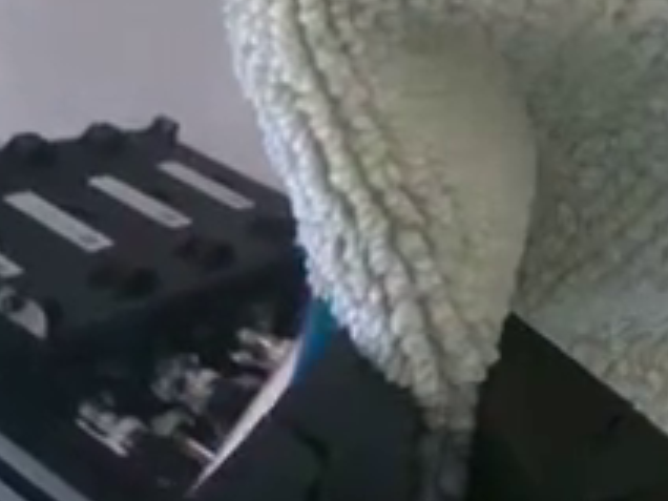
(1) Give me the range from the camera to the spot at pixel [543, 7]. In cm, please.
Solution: It's 9.6 cm away.
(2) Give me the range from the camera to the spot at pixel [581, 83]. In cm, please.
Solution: It's 10.5 cm away.
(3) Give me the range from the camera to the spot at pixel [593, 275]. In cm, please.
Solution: It's 12.6 cm away.
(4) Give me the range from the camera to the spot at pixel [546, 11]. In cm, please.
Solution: It's 9.6 cm away.
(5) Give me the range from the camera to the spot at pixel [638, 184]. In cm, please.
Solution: It's 11.6 cm away.
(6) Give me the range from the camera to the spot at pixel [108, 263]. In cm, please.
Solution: It's 33.7 cm away.
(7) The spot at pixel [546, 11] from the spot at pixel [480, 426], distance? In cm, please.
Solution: The distance is about 4.0 cm.
